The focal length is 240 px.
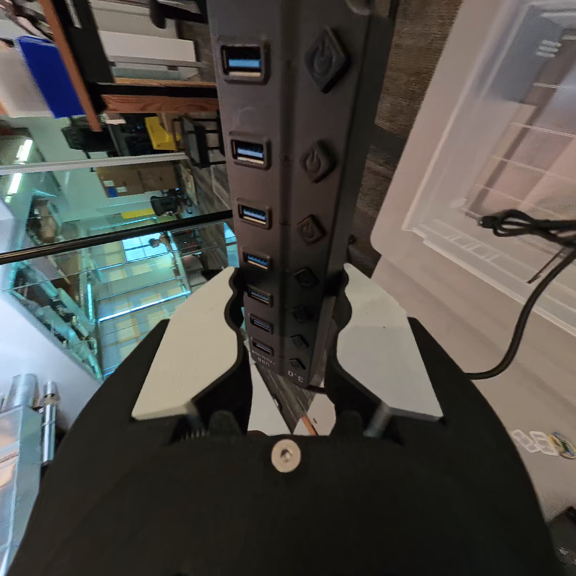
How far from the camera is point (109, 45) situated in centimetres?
239.2

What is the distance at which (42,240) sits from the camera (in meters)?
3.879

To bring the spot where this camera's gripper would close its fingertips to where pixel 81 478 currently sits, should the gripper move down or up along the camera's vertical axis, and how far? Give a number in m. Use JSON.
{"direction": "down", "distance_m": 0.049}

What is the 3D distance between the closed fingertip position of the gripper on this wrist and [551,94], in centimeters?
34.8

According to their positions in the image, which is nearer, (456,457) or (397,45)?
(456,457)

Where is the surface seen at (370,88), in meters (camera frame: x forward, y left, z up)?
(0.067, -0.023, 0.056)

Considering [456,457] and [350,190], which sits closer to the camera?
[456,457]

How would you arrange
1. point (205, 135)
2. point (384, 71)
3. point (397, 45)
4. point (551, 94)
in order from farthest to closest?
point (205, 135), point (397, 45), point (551, 94), point (384, 71)

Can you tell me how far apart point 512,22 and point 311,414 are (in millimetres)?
1478

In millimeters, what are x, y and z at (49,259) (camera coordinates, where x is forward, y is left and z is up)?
(3534, 3482, 415)

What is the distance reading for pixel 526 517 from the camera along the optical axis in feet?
0.145

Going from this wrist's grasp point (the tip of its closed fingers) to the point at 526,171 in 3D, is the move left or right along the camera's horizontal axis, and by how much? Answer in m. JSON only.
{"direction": "right", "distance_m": 0.279}

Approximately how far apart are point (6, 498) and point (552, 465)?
3.463 m

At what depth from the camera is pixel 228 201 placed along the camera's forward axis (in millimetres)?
3493

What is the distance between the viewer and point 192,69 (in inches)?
116.13

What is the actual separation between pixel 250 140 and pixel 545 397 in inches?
22.11

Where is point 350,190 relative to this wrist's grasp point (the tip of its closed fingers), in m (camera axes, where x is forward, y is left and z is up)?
(-0.059, -0.021, 0.023)

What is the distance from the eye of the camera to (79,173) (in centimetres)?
458.3

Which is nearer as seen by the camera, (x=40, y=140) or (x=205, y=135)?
(x=205, y=135)

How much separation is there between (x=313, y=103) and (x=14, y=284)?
4.278 metres

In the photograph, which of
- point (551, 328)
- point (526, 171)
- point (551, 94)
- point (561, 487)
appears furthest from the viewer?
point (561, 487)

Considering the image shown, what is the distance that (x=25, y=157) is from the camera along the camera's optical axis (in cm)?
374.7

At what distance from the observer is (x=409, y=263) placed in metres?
0.456

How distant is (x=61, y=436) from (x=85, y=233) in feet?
11.944

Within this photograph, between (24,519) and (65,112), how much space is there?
3.084m

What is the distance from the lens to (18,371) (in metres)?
2.656

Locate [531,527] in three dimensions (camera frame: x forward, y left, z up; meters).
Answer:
(0.043, -0.043, -0.043)
